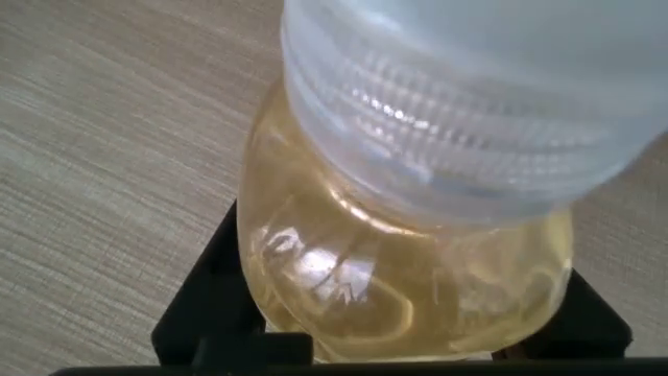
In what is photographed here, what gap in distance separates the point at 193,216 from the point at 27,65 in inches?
6.03

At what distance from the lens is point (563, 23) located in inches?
10.02

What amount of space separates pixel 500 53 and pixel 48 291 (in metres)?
0.315

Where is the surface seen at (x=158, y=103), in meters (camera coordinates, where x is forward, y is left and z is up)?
(0.216, 0.111, 0.053)

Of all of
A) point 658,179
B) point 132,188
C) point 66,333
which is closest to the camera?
point 66,333

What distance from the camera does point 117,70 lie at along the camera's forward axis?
0.223 meters

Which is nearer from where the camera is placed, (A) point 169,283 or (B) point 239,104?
(A) point 169,283

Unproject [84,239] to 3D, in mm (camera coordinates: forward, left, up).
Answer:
(185, 136, -29)

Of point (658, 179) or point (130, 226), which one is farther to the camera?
point (658, 179)

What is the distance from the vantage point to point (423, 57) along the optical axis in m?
0.240

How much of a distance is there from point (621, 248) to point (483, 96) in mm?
129

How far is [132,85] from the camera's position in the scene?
0.720 ft

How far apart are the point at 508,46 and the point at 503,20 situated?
21 millimetres

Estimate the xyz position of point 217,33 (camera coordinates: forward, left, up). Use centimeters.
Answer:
(23.9, 8.1, 10.7)

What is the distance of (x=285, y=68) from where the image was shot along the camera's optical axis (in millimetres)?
229

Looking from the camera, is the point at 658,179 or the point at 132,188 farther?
the point at 658,179

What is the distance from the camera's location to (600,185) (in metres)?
0.226

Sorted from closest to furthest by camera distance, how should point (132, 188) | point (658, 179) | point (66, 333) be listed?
point (66, 333) < point (132, 188) < point (658, 179)

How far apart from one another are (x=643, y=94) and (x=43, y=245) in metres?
0.400

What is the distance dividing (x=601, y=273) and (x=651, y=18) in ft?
0.682

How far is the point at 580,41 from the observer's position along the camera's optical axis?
253 mm

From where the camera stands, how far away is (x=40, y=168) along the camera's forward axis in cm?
19.6

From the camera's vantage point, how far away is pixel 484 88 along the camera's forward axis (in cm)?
23.8
